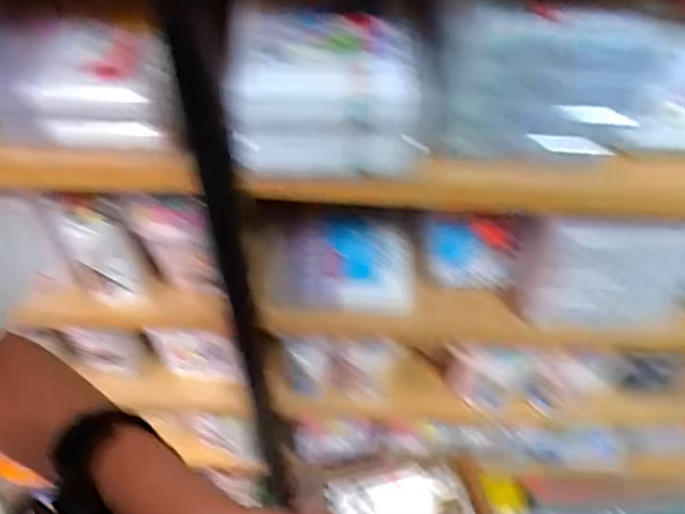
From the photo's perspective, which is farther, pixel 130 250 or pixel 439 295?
pixel 439 295

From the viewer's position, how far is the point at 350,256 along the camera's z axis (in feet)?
2.283

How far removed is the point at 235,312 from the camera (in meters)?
0.676

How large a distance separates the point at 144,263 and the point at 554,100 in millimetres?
433

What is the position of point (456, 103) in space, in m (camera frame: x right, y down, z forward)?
(0.093, -0.125, 0.484)

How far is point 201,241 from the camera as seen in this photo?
1.879ft

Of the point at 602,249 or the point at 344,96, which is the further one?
the point at 602,249

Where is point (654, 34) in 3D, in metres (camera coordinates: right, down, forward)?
(0.228, -0.162, 0.433)

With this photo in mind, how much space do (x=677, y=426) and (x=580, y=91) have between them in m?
0.631

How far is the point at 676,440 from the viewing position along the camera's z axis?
880 mm

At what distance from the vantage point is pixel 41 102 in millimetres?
484

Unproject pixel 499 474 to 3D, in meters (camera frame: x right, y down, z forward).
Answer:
(0.271, 0.375, 0.992)

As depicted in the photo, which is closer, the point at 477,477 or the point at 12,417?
the point at 12,417

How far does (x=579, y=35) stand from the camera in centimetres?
43.2

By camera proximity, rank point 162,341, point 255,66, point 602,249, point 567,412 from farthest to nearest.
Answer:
point 567,412 > point 162,341 > point 602,249 > point 255,66

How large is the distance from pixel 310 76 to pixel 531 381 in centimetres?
52.4

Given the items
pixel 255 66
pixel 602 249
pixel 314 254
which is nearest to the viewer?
pixel 255 66

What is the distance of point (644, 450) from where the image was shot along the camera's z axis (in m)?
0.911

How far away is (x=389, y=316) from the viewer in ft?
2.259

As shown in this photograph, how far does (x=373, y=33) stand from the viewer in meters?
0.476

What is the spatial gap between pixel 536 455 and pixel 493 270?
450 millimetres

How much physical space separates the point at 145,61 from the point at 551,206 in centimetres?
37.2

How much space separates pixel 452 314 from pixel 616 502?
0.740 m
